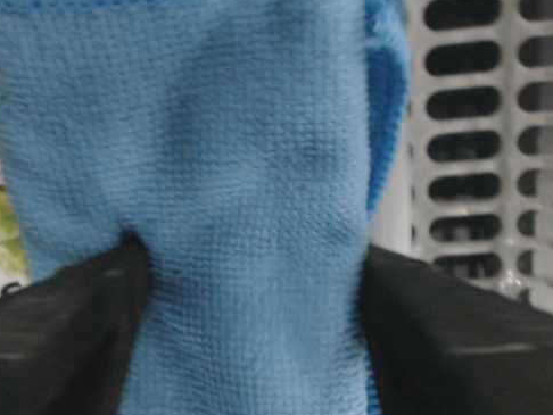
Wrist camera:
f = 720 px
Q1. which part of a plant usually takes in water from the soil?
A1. the roots

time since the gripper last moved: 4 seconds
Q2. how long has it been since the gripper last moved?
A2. 4 seconds

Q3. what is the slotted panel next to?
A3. it's next to the blue cloth, on its right.

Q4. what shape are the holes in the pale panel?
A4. they're elongated slots with rounded ends.

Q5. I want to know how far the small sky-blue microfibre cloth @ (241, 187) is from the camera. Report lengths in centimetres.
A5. around 13.5 cm

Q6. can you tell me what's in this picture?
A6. a blue cloth fills most of the view, with dark blurry gripper fingers at the bottom and a pale panel full of slots on the right.

